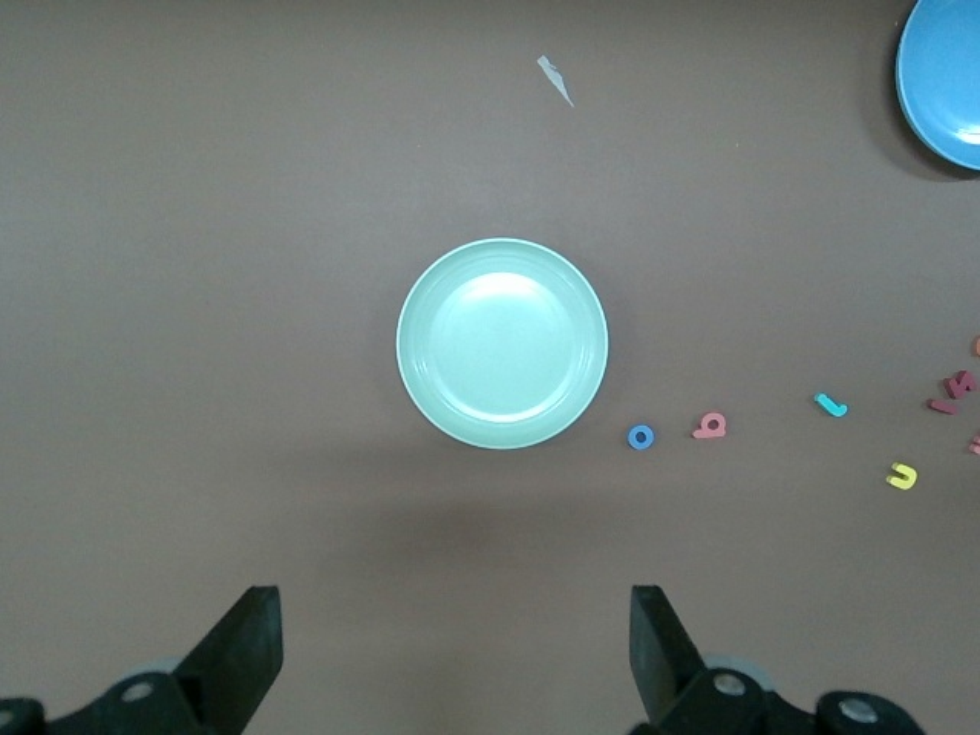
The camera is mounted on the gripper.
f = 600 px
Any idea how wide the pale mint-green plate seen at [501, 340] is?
196 millimeters

